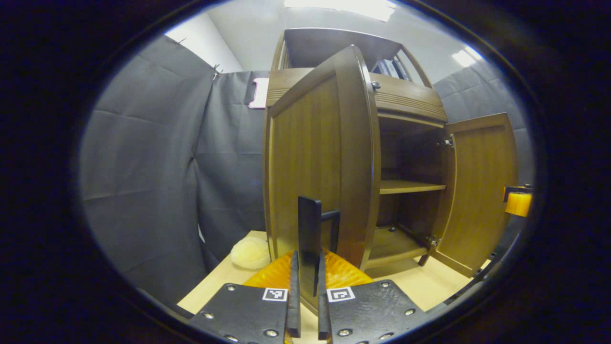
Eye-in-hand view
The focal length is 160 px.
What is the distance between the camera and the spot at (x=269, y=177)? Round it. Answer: ~35 centimeters.
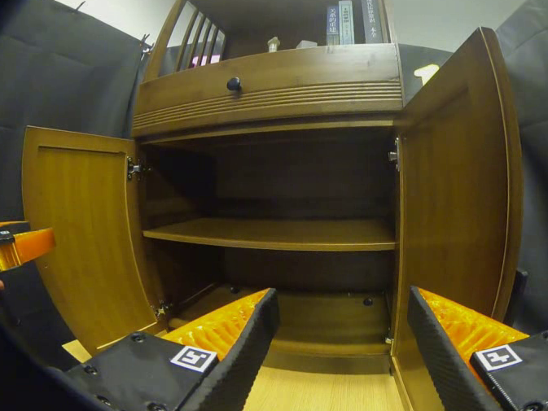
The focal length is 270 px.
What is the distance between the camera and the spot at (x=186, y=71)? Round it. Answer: ~49 centimeters.
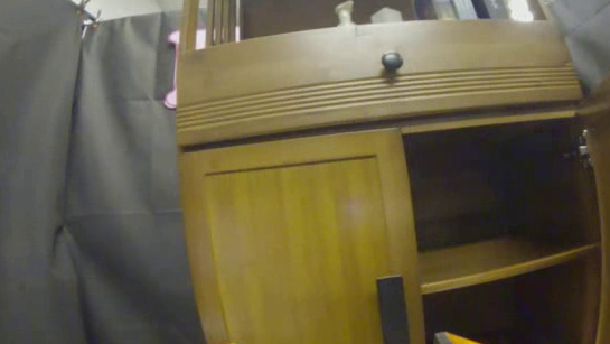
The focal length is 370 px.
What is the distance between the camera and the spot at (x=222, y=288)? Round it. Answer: ~40 centimeters.
